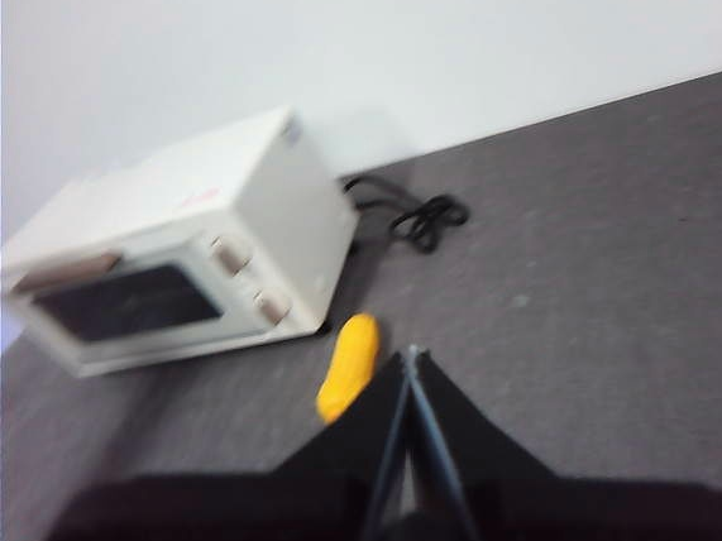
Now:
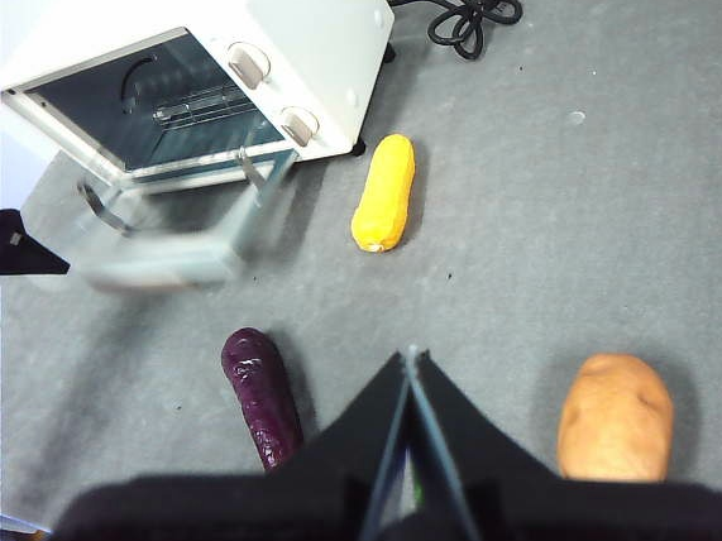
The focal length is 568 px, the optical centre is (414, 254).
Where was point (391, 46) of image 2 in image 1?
[355, 241]
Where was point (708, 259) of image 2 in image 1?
[646, 426]
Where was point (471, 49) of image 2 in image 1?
[426, 244]
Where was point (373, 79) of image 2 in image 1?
[340, 268]
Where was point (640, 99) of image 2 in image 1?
[572, 286]
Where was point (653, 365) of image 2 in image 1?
hidden
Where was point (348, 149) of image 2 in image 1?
[315, 328]
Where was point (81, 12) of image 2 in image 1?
[76, 207]
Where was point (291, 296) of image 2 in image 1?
hidden
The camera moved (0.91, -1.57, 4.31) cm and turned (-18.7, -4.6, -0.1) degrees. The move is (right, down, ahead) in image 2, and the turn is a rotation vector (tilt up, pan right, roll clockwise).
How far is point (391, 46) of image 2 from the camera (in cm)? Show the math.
Match in image 1: (355, 241)
Lens distortion: small
Without the rotation = (355, 241) rotated by (18.7, 4.6, 0.1) degrees = (399, 48)
Disparity in x = 399 − 391 = 8 px, too small to triangulate
Depth ≈ 68.0 cm
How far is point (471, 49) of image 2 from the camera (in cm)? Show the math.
Match in image 1: (426, 244)
Lens distortion: small
Without the rotation = (426, 244) rotated by (18.7, 4.6, 0.1) degrees = (475, 50)
Disparity in x = 475 − 471 = 4 px, too small to triangulate
Depth ≈ 60.8 cm
